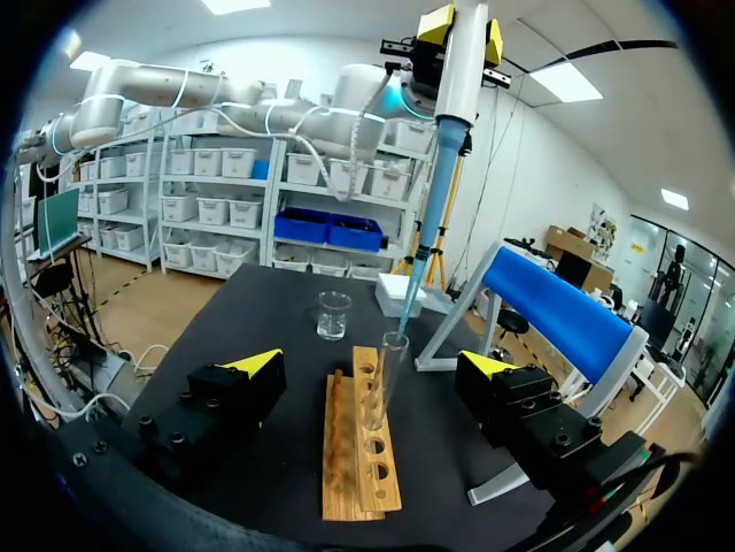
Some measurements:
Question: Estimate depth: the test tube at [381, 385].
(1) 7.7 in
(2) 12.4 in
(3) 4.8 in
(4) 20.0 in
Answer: 1

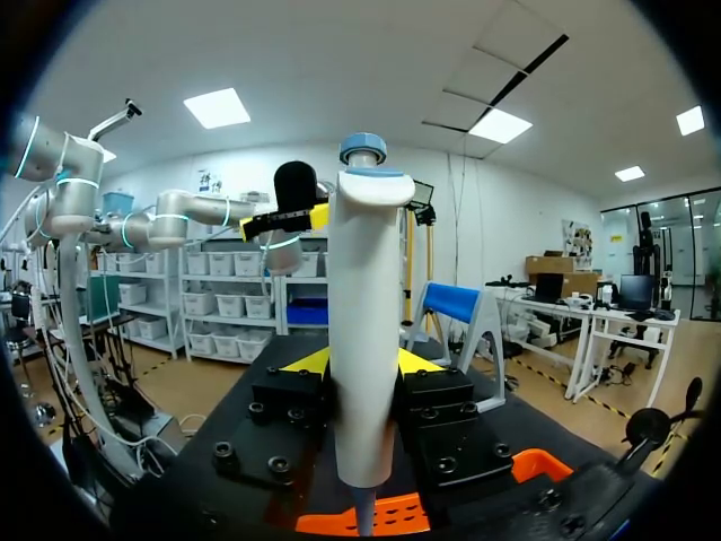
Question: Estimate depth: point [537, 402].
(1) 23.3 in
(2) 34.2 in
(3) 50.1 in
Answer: 3

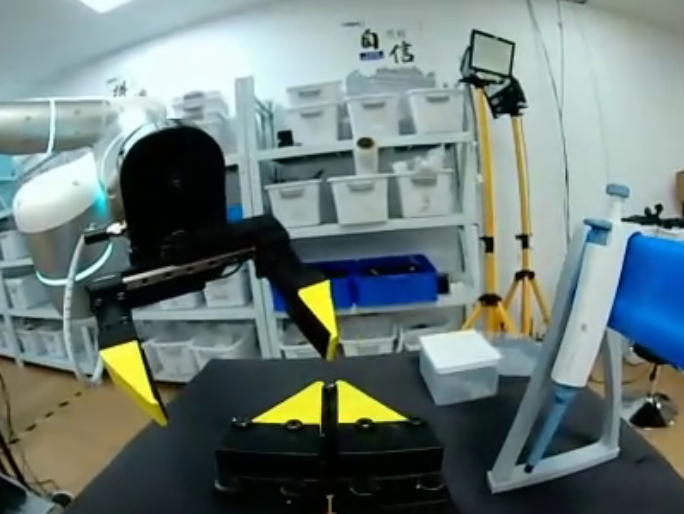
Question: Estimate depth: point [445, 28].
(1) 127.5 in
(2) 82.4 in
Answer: 2

